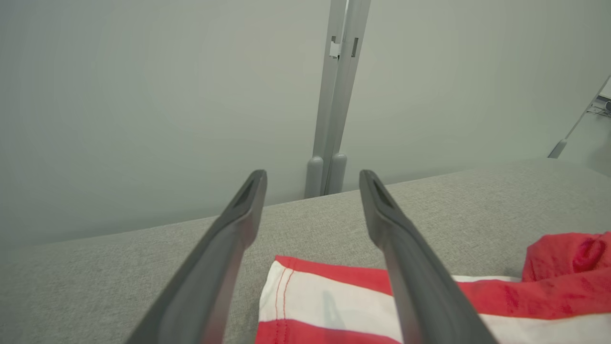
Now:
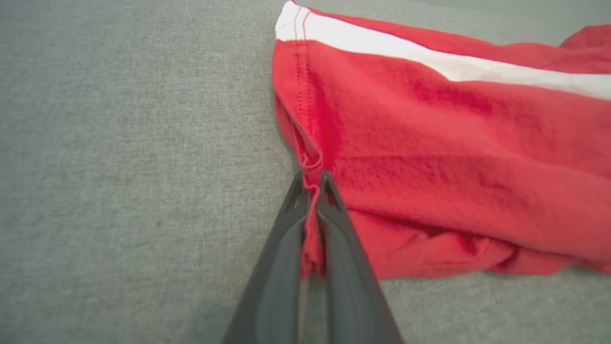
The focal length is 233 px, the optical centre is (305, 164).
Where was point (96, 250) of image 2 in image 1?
out of view
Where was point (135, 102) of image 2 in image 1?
out of view
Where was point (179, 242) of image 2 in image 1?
out of view
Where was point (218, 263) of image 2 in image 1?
out of view
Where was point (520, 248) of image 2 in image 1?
out of view
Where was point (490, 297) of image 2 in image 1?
out of view
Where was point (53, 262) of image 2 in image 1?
out of view
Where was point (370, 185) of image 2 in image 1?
out of view
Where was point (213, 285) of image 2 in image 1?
out of view
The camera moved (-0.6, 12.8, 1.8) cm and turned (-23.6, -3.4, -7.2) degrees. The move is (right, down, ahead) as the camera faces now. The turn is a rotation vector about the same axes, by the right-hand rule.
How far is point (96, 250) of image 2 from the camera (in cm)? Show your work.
In image 1: out of view, so can't triangulate
Depth by eye ≈ 7.7 cm
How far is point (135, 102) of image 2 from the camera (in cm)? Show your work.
In image 1: out of view, so can't triangulate
Depth by eye ≈ 11.0 cm
